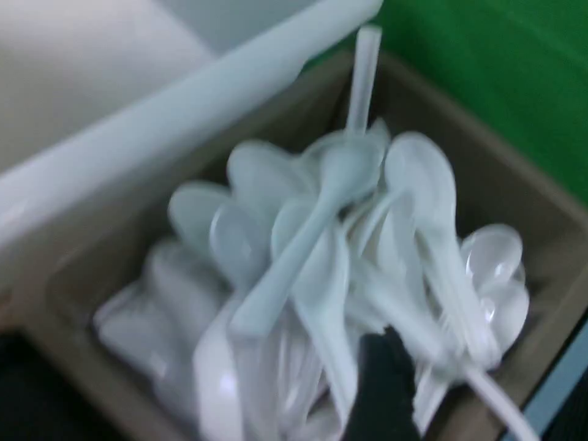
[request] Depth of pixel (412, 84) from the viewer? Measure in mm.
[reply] Its depth is about 389 millimeters.
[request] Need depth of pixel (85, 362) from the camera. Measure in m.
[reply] That's 0.249 meters.
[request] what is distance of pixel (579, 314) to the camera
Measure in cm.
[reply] 32.8 centimeters.
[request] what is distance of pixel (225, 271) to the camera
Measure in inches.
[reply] 10.6 inches or so.
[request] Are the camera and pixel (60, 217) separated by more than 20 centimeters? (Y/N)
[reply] Y
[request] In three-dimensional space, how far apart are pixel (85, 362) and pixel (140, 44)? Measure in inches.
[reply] Somewhere around 10.8 inches.
